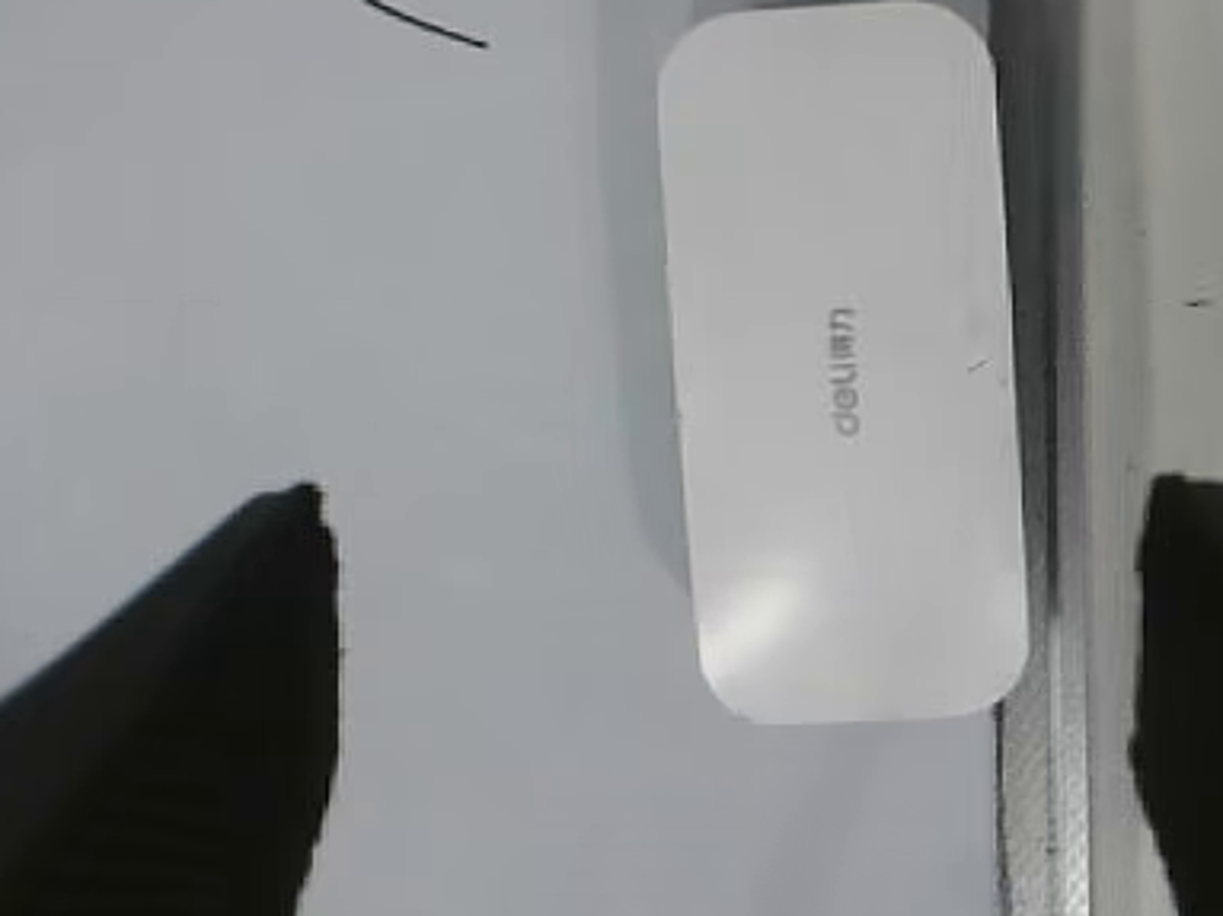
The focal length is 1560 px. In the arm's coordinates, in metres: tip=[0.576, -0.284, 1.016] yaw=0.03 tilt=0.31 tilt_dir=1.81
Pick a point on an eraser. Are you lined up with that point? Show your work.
Eraser: at (841, 359)
Spot straight below the gripper: (772, 297)
Gap right in the image ≈ 0.012 m
Gap up in the image ≈ -0.010 m
Image right, in the arm's axes = (cos(yaw), sin(yaw)) = (cos(0.03), sin(0.03)) = (1.000, 0.030)
Image up, in the arm's axes = (-sin(yaw), cos(yaw)) = (-0.030, 1.000)
Move = gap right · image right + gap up · image up = 0.012 · (1.000, 0.030) + (-0.010) · (-0.030, 1.000) = (0.012, -0.010) m
New position = tip + move = (0.576, -0.284) + (0.012, -0.010) = (0.588, -0.294) m
Distance to move = √(0.012² + (-0.010)²) = 0.016 m
Lined up (within 0.02 m)? 0.016 < 0.02, so yes
